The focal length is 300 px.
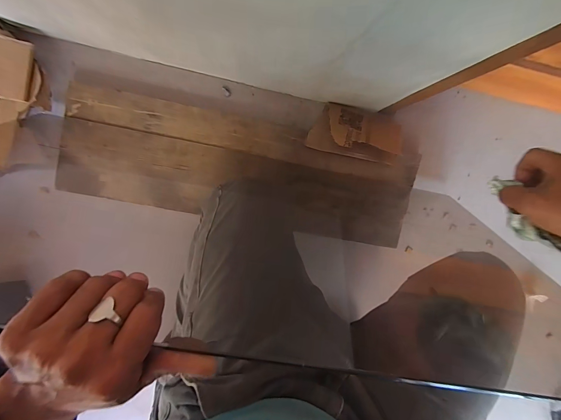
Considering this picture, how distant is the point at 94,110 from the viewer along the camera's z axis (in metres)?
0.593

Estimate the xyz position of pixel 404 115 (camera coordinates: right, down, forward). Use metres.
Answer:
(0.280, -0.215, 0.681)

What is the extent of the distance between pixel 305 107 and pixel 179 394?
561 millimetres

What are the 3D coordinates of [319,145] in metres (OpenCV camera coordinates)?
(0.083, -0.139, 0.639)

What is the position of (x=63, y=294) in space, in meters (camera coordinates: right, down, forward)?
(-0.148, 0.058, 0.201)

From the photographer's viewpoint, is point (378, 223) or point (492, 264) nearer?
point (492, 264)

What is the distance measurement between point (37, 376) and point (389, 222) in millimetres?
647

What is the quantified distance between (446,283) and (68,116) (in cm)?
78.1

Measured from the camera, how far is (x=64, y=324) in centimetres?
18.9

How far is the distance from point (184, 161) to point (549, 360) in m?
1.034

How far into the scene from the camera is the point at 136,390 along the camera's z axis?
22.2 centimetres

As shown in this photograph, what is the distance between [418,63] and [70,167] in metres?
0.658

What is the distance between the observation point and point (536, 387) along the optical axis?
2.643 ft

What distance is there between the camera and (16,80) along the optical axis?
544 mm

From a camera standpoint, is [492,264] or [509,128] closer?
[492,264]

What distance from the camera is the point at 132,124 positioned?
603mm

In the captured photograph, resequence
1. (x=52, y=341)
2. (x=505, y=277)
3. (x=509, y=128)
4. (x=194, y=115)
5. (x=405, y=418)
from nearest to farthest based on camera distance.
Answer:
(x=52, y=341)
(x=405, y=418)
(x=505, y=277)
(x=194, y=115)
(x=509, y=128)

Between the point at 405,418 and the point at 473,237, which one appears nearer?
the point at 405,418

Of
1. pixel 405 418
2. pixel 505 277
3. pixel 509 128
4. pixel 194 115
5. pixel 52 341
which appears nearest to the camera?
pixel 52 341

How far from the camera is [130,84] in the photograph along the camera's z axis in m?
0.612

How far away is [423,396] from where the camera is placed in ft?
1.284

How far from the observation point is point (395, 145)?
61.7 centimetres

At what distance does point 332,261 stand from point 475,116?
18.47 inches
